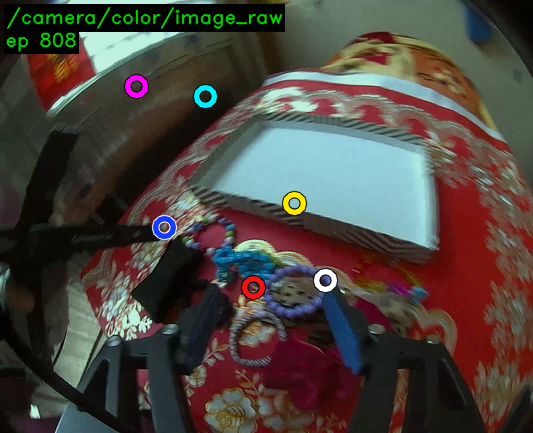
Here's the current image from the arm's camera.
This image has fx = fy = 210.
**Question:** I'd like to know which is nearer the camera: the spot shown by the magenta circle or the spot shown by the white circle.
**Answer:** The spot shown by the white circle

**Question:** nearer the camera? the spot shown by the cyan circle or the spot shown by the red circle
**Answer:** The spot shown by the red circle

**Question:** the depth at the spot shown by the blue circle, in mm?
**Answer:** About 303 millimeters

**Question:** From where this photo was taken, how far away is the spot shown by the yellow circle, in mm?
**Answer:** About 265 millimeters

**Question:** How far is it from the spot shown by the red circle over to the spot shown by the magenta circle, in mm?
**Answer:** About 550 millimeters

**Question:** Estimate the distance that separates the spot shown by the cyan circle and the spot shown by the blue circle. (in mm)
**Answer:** About 503 millimeters

